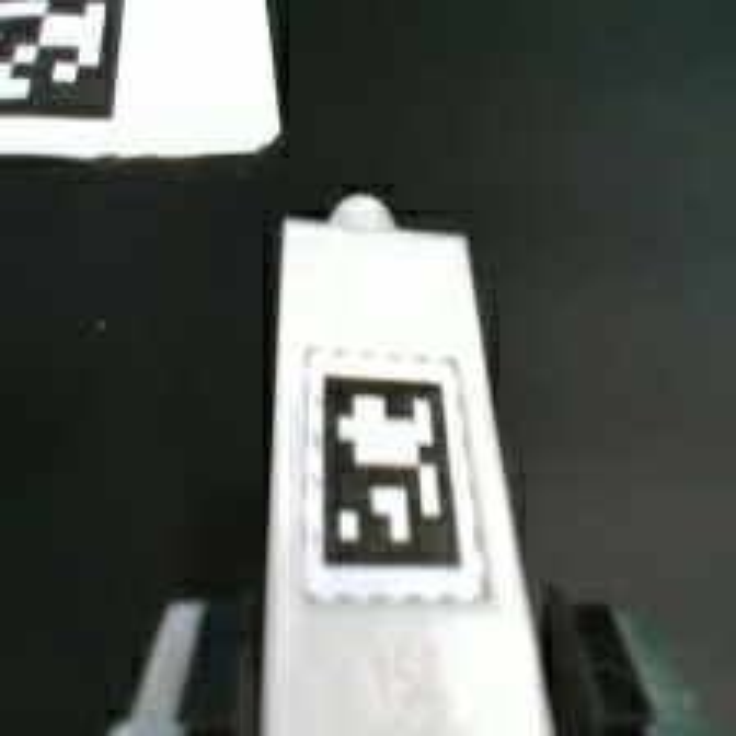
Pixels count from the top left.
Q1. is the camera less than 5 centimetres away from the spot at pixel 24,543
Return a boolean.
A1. False

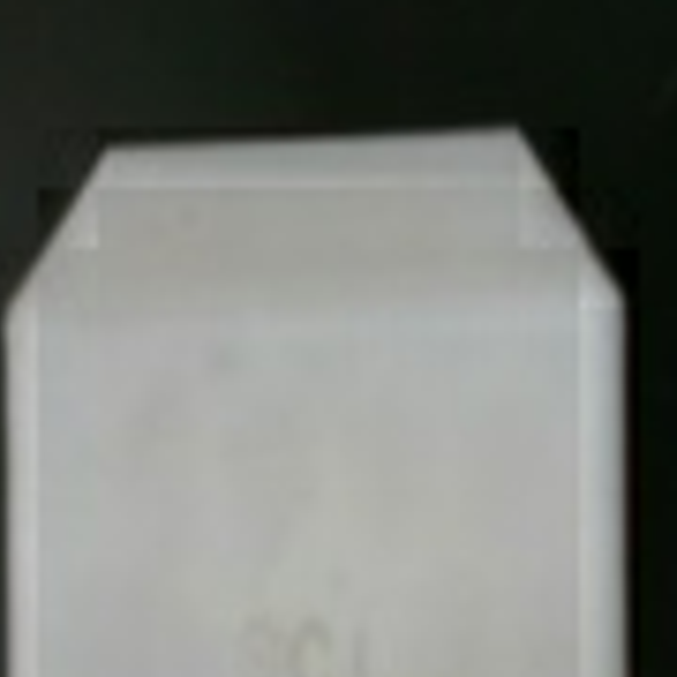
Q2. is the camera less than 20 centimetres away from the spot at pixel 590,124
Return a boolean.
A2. True

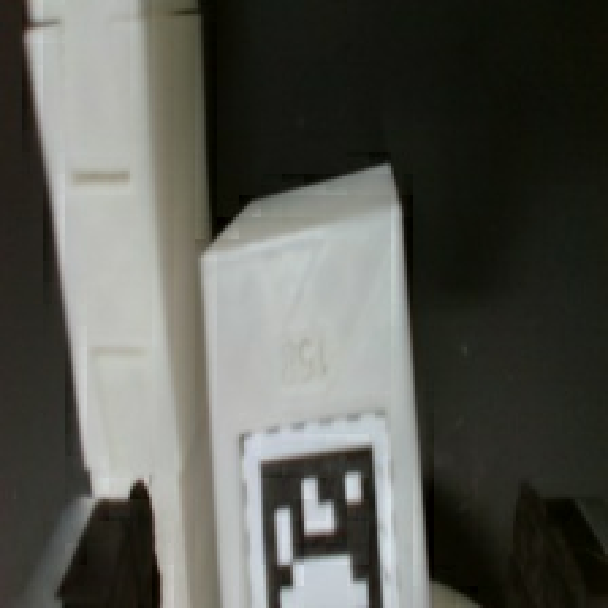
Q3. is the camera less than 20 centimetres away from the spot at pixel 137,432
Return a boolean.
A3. True

